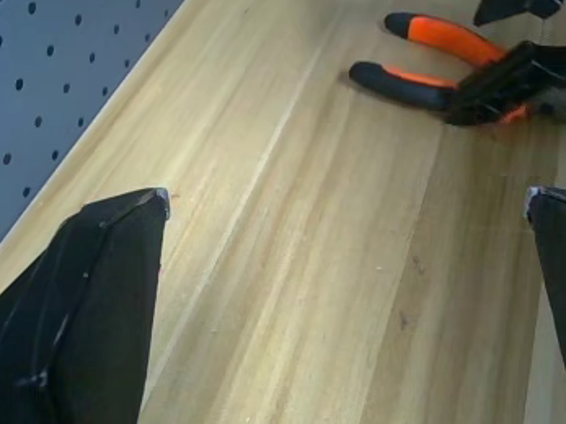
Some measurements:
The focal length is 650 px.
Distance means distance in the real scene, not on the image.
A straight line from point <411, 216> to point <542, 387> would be 93 millimetres long.
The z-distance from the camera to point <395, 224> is 303 millimetres.
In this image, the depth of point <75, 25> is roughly 319 millimetres.
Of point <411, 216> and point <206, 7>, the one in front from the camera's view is point <411, 216>.
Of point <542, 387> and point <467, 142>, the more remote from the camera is point <467, 142>.
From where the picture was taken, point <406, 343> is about 271 millimetres away.
